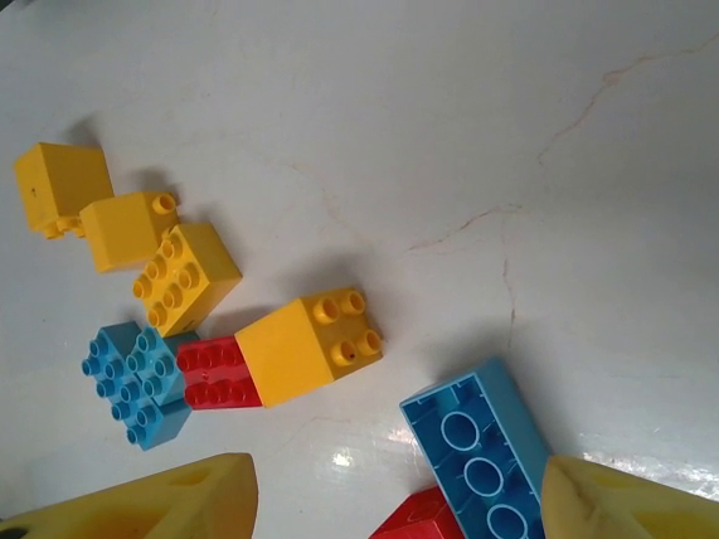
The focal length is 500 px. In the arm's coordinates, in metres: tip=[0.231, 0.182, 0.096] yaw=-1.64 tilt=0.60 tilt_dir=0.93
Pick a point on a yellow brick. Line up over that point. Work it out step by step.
Yellow brick: pixel (192, 271)
Where the gripper would land: (525, 370)
Offset right in the image ≈ -0.141 m
Offset up in the image ≈ 0.027 m
Image right, in the arm's axes = (cos(yaw), sin(yaw)) = (cos(-1.64), sin(-1.64)) = (-0.069, -0.998)
Image up, in the arm's axes = (-sin(yaw), cos(yaw)) = (0.998, -0.069)
Move = offset right × image right + offset up × image up = -0.141 × (-0.069, -0.998) + 0.027 × (0.998, -0.069) = (0.037, 0.139) m
New position = tip + move = (0.231, 0.182) + (0.037, 0.139) = (0.268, 0.321) m
Length of the move = √(0.037² + 0.139²) = 0.144 m
Lined up before the move (within 0.02 m)? 0.144 ≥ 0.02, so no
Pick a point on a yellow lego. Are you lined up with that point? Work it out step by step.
Yellow lego: pixel (317, 339)
Where the gripper would land: (525, 370)
Offset right in the image ≈ -0.064 m
Offset up in the image ≈ 0.009 m
Image right, in the arm's axes = (cos(yaw), sin(yaw)) = (cos(-1.64), sin(-1.64)) = (-0.069, -0.998)
Image up, in the arm's axes = (-sin(yaw), cos(yaw)) = (0.998, -0.069)
Move = offset right × image right + offset up × image up = -0.064 × (-0.069, -0.998) + 0.009 × (0.998, -0.069) = (0.013, 0.063) m
New position = tip + move = (0.231, 0.182) + (0.013, 0.063) = (0.244, 0.245) m
Length of the move = √(0.013² + 0.063²) = 0.064 m
Lined up (within 0.02 m)? 0.064 ≥ 0.02, so no
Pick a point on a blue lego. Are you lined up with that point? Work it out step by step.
Blue lego: pixel (472, 425)
Where the gripper would land: (525, 370)
Offset right in the image ≈ -0.013 m
Offset up in the image ≈ -0.017 m
Image right, in the arm's axes = (cos(yaw), sin(yaw)) = (cos(-1.64), sin(-1.64)) = (-0.069, -0.998)
Image up, in the arm's axes = (-sin(yaw), cos(yaw)) = (0.998, -0.069)
Move = offset right × image right + offset up × image up = -0.013 × (-0.069, -0.998) + (-0.017) × (0.998, -0.069) = (-0.016, 0.014) m
New position = tip + move = (0.231, 0.182) + (-0.016, 0.014) = (0.215, 0.196) m
Length of the move = √((-0.016)² + 0.014²) = 0.021 m
Lined up (within 0.02 m)? 0.021 ≥ 0.02, so no
